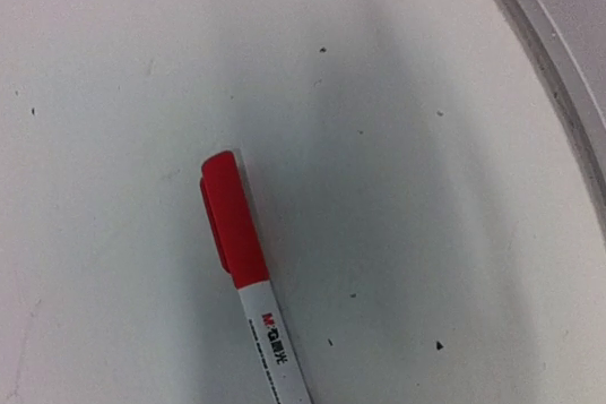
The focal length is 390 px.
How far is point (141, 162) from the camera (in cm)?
12.9
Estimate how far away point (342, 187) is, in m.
0.120
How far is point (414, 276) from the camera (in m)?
0.116
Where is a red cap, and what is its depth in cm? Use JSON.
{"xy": [227, 217], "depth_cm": 11.7}
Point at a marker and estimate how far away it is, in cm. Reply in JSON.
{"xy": [260, 314], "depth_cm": 11.6}
